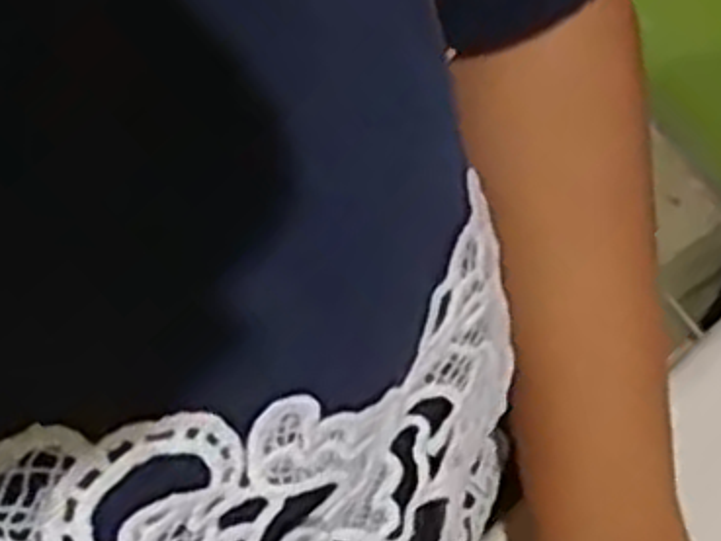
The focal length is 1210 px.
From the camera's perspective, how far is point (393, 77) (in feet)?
0.744

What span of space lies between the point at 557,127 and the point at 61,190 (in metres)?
0.234

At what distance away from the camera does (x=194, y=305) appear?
19.8cm

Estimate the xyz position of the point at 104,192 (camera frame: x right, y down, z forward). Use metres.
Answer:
(-0.038, -0.012, 0.187)

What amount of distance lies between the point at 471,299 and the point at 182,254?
0.254ft

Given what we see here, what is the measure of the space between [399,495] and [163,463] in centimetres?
7.1

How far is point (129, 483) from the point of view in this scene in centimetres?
20.7

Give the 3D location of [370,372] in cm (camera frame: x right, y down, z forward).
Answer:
(0.2, 2.0, 23.4)

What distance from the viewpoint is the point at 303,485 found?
0.231m

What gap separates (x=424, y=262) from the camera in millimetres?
239

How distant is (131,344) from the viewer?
19.8cm

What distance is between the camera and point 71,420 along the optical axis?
200 mm

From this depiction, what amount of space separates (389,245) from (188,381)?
0.047 m

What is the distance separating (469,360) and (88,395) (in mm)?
90

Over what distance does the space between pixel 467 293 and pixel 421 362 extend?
0.017 meters

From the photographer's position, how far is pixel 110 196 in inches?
7.40

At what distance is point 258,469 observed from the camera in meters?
0.222

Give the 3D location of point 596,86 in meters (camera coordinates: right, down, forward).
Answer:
(0.076, -0.059, 0.386)
